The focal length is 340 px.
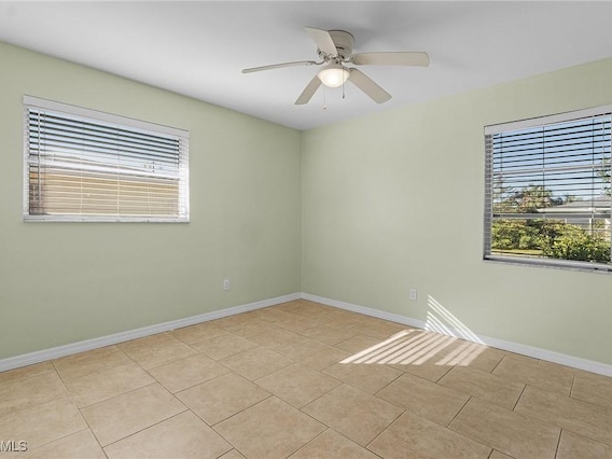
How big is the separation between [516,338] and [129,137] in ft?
13.5

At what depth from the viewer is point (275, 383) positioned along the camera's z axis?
249 centimetres

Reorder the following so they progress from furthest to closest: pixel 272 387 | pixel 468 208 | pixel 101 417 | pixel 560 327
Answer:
pixel 468 208 → pixel 560 327 → pixel 272 387 → pixel 101 417

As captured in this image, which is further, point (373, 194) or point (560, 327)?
point (373, 194)

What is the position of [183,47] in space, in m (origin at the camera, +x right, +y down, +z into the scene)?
(-0.94, -1.39, 2.59)

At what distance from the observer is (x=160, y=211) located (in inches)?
138

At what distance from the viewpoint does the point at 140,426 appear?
1.94m

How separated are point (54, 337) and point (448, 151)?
4065 millimetres

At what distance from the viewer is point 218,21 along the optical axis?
2243 mm

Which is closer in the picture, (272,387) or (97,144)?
(272,387)

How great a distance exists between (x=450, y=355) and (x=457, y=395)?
78 cm

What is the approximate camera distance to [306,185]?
4.96 m

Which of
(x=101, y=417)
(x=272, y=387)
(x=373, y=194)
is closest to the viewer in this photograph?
(x=101, y=417)

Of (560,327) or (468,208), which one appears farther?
(468,208)

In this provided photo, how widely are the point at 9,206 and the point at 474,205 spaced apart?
4.05m

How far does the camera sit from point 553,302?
9.78ft

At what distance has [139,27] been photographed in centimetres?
231

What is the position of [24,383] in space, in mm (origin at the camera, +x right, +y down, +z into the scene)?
(-2022, 1101, 2383)

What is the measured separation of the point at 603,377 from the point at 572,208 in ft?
4.40

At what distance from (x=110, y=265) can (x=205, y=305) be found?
115cm

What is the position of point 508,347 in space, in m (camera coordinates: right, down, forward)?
(1.87, 1.10, 3.20)

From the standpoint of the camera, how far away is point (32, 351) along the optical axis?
2.68m

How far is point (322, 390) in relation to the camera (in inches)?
94.0
